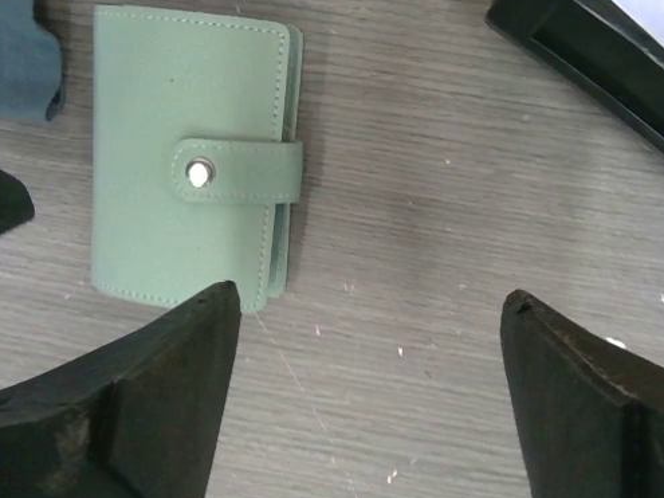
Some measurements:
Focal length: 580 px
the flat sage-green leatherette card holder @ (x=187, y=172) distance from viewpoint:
0.201 meters
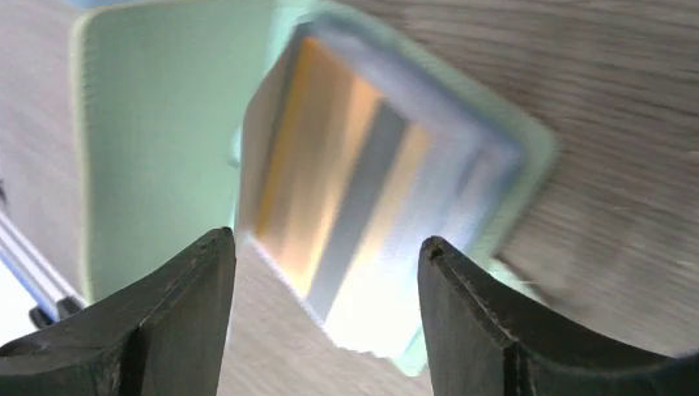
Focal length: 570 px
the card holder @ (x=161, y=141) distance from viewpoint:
0.158 meters
